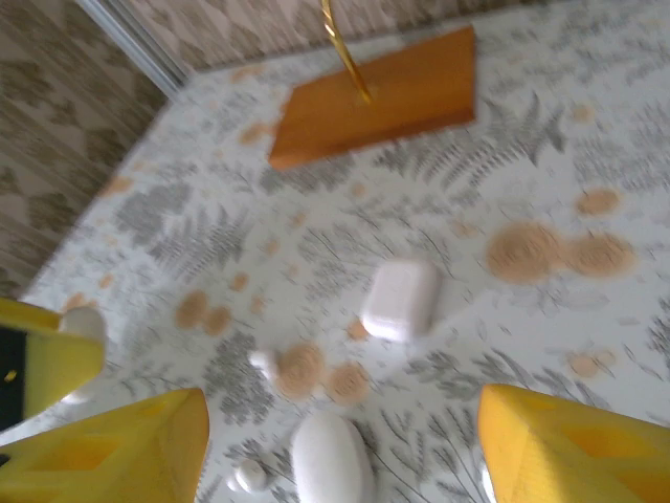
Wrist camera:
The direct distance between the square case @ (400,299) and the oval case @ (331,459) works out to 0.102 meters.
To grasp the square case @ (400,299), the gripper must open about 0.046 meters.
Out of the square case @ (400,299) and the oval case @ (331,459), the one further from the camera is the square case.
